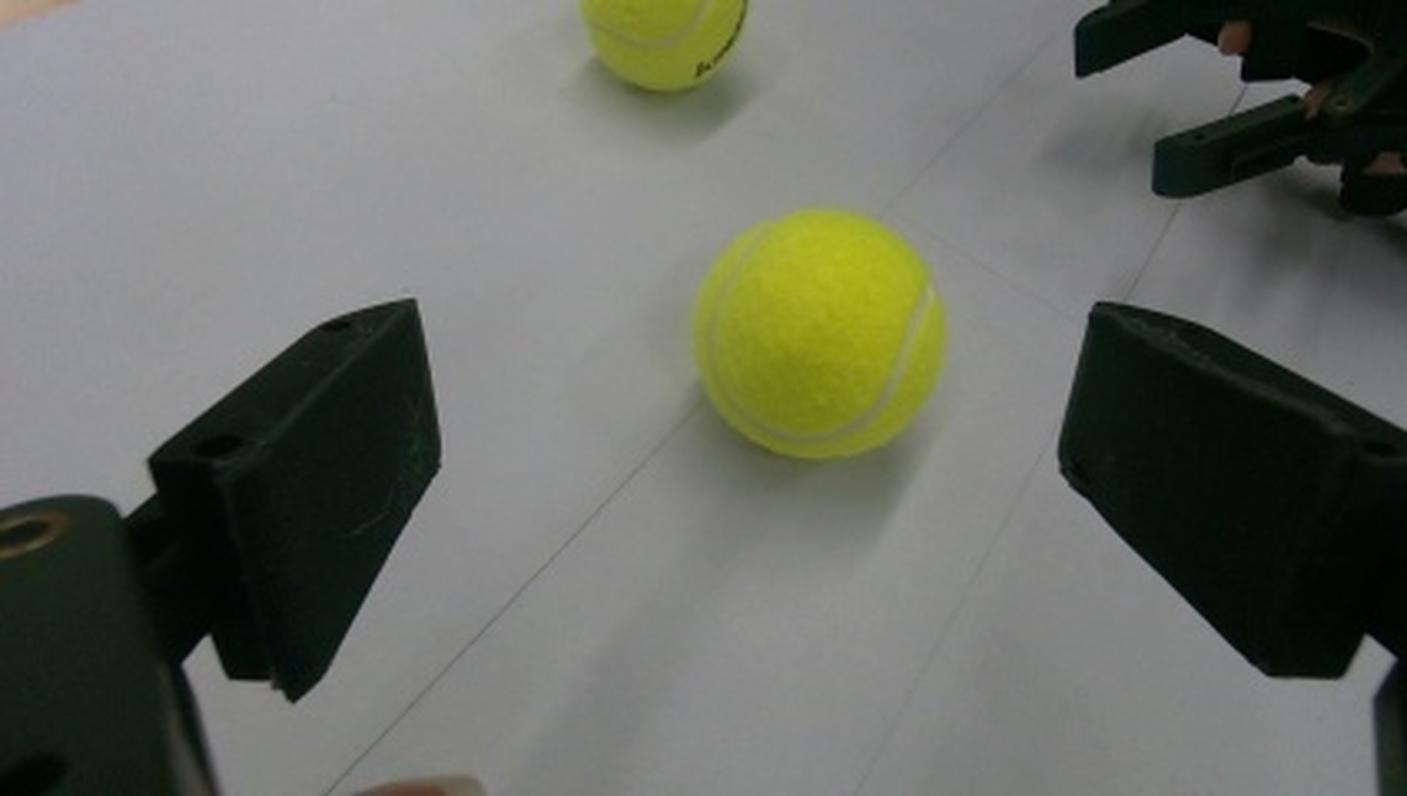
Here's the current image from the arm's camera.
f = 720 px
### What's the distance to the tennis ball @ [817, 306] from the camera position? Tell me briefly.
164 millimetres from the camera.

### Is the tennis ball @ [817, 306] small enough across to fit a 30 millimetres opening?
no

